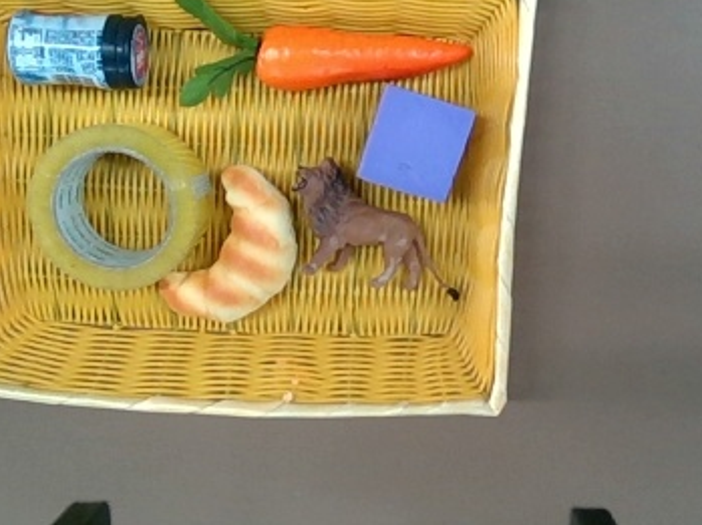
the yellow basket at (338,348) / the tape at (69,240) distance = 0.201 m
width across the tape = 0.120 m
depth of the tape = 0.523 m
